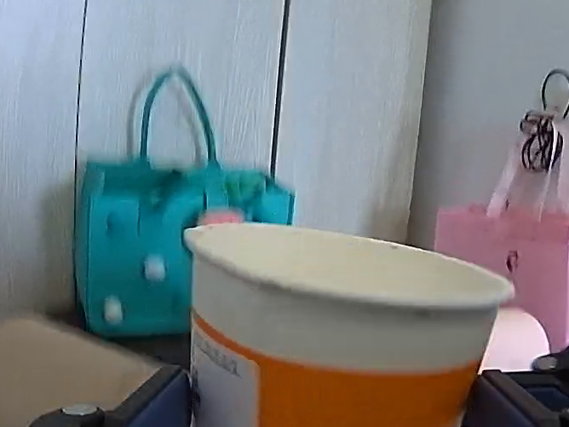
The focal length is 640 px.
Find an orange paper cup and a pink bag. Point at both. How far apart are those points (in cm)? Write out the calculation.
Orange paper cup: pixel (335, 353), depth ≈ 12.3 cm
Pink bag: pixel (538, 245), depth ≈ 96.9 cm
Difference in the image plane ≈ 33.2 cm
Depth difference = 96.9 - 12.3 = 84.6 cm
Straight-line distance = √(difference in the image plane² + depth difference²) = √(33.2² + 84.6²) = 90.9 cm
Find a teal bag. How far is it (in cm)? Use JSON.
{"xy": [131, 261], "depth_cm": 79.0}
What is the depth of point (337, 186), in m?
1.197
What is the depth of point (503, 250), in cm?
104.1
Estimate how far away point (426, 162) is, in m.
1.321
